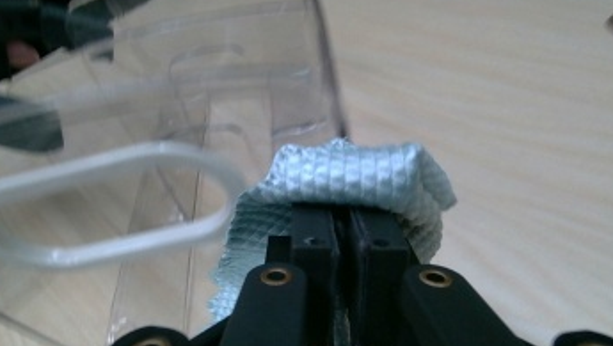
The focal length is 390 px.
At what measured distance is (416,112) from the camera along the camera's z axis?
0.291 m

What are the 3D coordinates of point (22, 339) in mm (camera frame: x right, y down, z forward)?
(-165, 97, 213)

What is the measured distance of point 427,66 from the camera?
1.076ft

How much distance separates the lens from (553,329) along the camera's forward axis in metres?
0.174

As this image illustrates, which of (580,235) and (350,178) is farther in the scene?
(580,235)

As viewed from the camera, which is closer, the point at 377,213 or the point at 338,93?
the point at 377,213

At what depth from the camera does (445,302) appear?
6.1 cm

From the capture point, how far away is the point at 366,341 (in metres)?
0.073

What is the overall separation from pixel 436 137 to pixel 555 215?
87mm

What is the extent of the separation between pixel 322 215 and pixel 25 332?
0.749 ft

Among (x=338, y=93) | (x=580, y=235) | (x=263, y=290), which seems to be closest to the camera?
(x=263, y=290)

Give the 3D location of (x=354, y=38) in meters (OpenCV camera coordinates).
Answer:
(0.046, -0.131, 0.381)

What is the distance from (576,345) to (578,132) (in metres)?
0.244

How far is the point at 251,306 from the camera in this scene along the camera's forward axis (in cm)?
6.1

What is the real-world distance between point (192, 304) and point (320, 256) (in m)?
0.164

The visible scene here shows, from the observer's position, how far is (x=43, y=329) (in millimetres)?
215

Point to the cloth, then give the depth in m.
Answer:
(352, 181), 0.086 m

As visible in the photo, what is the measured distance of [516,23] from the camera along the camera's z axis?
34.9 centimetres
